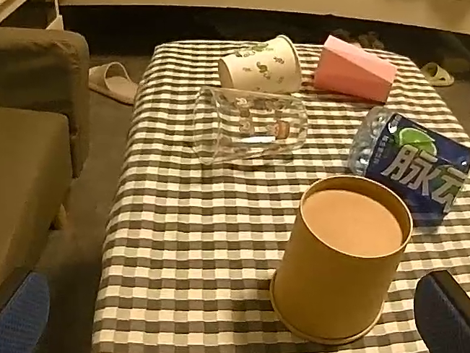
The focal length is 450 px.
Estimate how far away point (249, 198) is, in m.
0.398
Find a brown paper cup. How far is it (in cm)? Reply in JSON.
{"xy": [328, 291], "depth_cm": 26.1}
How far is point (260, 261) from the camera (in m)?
0.341
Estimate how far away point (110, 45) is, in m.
1.736
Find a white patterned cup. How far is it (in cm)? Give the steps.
Position in the image: (260, 66)
Edges: (218, 64), (299, 64)
Size in pixels = 299 − 218 = 81 px
Actual size ≈ 9.3 cm
Depth = focal length × actual size / size in pixels = 450 × 9.3 / 81 = 51.7 cm
